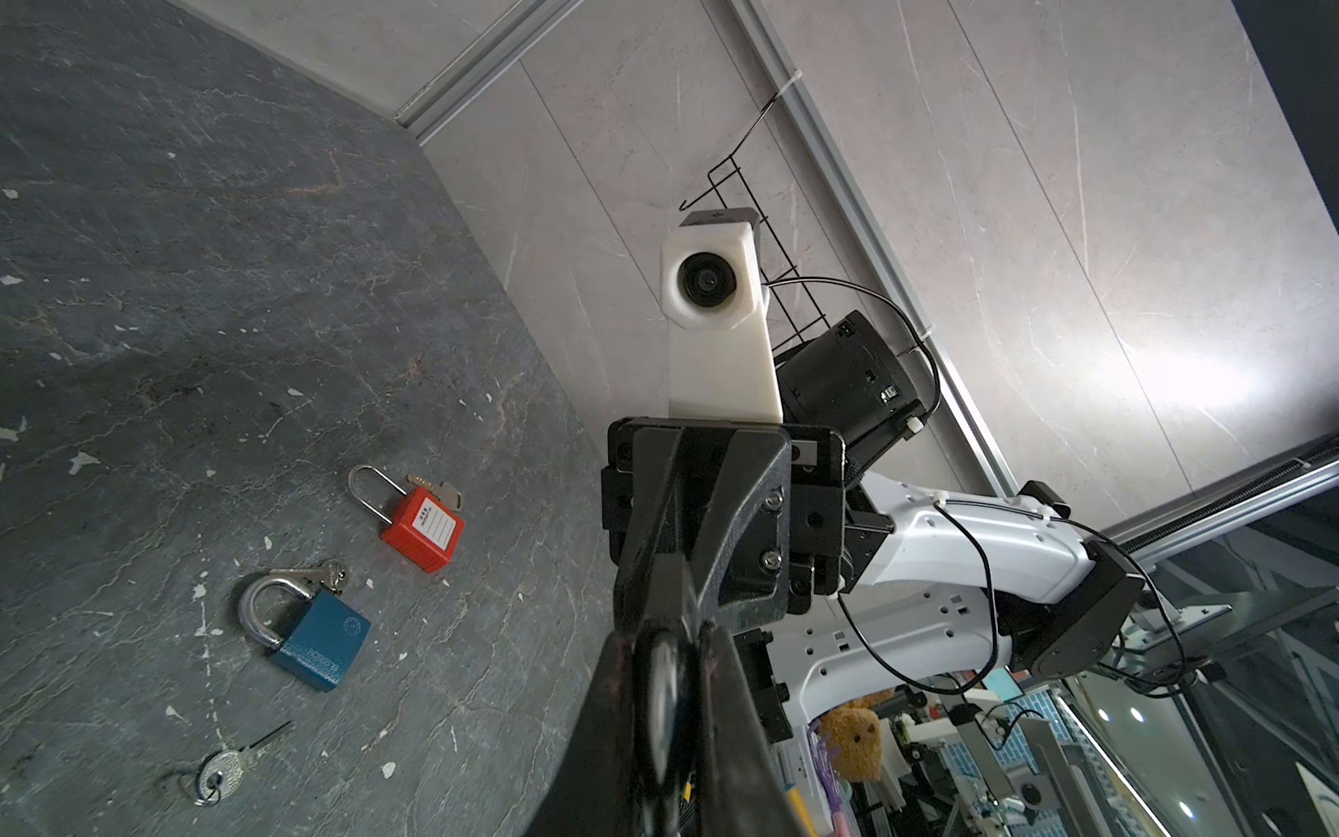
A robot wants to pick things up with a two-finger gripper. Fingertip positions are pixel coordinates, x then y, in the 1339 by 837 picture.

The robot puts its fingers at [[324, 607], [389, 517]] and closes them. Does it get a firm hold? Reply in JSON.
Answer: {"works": false, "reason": "finger_hits_object"}

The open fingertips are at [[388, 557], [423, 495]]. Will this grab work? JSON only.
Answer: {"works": true}

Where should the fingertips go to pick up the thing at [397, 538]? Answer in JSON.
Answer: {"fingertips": [[379, 571], [444, 499]]}

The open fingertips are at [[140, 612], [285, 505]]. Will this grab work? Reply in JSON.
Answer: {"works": false, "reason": "misses"}

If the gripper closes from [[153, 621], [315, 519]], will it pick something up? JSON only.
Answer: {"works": false, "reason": "misses"}

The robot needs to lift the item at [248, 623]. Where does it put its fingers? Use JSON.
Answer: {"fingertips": [[255, 683], [328, 583]]}

